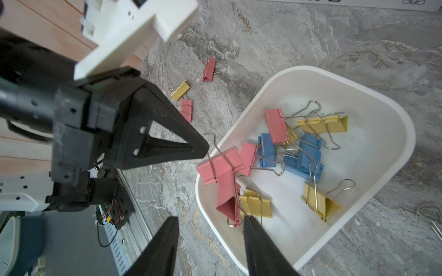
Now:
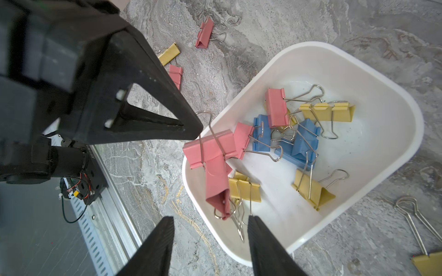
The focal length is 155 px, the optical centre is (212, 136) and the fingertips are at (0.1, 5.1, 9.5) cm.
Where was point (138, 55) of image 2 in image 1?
[152, 101]
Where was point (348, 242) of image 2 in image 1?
[371, 257]
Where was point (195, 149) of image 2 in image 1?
[206, 167]
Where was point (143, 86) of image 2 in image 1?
[158, 121]
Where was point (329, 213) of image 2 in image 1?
[334, 223]
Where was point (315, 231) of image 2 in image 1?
[323, 242]
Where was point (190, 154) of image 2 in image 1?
[203, 171]
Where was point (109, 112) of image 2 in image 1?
[136, 143]
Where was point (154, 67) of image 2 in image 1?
[164, 107]
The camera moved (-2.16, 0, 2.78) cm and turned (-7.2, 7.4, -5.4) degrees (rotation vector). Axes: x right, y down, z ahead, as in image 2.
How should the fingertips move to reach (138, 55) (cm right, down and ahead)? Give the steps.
Same point in image 1: (152, 101)
Lens distortion: small, but non-square pixels can throw off triangulation
Estimated depth ≈ 7.8 cm
Right of the camera ≈ -3.7 cm
Down from the camera ≈ -3.8 cm
From the fingertips = (right, down, depth) − fingertips = (-3.7, -3.8, 7.8) − (0.1, 5.1, 9.5) = (-3.8, -8.9, -1.7) cm
Between the fingers? no
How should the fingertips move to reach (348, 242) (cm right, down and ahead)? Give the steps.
Same point in image 1: (371, 257)
Lens distortion: small
With the camera's turn undone = (371, 257) rotated by (7.2, -7.4, 5.4) degrees = (316, 229)
Disparity in x = 316 − 348 = -32 px
Pixels from centre = 316 − 212 = 104 px
Depth = (focal length × move right − pixels from centre × move ahead) / disparity = (155 × (-2.16) − 104 × 2.78) / (-32) = (-334.8 − 289.12) / (-32) = -623.92 / (-32) = 19.5 cm
Right of the camera ≈ 17.2 cm
Down from the camera ≈ 12.5 cm
From the fingertips = (right, down, depth) − fingertips = (17.2, 12.5, 19.5) − (0.1, 5.1, 9.5) = (17.1, 7.4, 10.0) cm
Between the fingers? no
